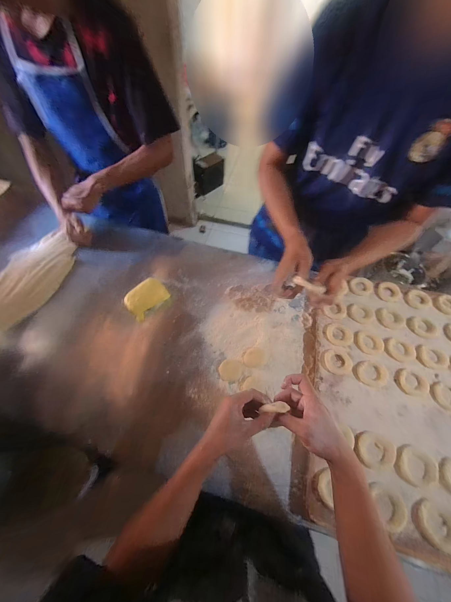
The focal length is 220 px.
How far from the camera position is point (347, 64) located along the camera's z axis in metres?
0.423

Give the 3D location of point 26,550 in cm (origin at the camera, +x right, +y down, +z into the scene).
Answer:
(-53.5, 67.2, 60.1)

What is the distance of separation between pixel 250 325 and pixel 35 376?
0.554 meters

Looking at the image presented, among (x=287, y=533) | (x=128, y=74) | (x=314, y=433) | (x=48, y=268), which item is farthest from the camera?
(x=48, y=268)

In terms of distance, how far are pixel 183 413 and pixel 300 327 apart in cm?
38.0

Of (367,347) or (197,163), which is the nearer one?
(367,347)

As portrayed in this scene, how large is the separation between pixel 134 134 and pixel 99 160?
0.159m

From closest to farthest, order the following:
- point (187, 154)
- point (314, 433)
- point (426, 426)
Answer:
point (314, 433) < point (426, 426) < point (187, 154)

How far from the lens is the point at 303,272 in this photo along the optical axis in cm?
50.6

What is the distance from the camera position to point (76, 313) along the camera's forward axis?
648 mm

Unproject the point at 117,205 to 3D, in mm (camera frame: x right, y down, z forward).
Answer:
(-399, -353, 825)

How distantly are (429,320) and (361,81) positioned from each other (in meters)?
0.590

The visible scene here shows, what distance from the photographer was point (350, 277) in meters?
0.675

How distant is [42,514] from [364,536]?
33.84 inches

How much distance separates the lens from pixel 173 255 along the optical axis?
75.1cm

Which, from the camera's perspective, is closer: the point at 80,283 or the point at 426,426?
the point at 426,426

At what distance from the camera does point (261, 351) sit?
1.886 ft

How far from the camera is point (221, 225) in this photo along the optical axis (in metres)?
2.028

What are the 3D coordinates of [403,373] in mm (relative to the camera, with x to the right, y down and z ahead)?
(425, 174, 534)

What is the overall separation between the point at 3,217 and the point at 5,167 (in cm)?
23.2

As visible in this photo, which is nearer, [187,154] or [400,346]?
[400,346]

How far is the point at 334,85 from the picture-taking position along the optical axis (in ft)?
1.471

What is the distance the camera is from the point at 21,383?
0.519 m
